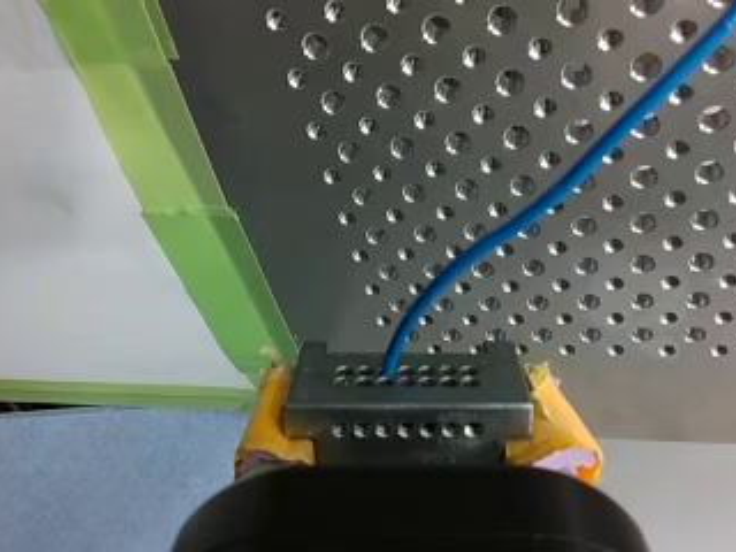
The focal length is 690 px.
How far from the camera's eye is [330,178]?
270 millimetres

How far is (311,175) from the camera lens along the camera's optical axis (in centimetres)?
27.1

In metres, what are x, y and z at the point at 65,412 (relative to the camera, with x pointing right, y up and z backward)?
(-0.196, -0.089, -0.457)

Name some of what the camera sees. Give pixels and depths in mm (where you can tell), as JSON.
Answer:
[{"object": "thin blue cable", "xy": [500, 233]}, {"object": "perforated plate", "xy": [707, 286], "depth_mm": 264}]

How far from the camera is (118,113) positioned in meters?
0.272

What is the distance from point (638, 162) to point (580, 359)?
10.9 centimetres

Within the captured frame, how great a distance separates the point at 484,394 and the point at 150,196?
0.229 m

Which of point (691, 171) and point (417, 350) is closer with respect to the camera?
point (691, 171)

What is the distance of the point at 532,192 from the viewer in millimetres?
252

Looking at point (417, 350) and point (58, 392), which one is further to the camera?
point (58, 392)

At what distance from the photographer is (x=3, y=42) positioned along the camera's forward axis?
0.262 metres

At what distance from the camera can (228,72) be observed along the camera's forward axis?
0.808 feet

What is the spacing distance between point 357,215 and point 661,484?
1.113ft

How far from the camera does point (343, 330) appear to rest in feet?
1.095

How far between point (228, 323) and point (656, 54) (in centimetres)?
23.1

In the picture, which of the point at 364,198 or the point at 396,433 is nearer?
the point at 396,433

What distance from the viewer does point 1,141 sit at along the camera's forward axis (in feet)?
0.980

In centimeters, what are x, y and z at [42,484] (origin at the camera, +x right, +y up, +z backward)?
(-22.6, -14.5, -48.9)
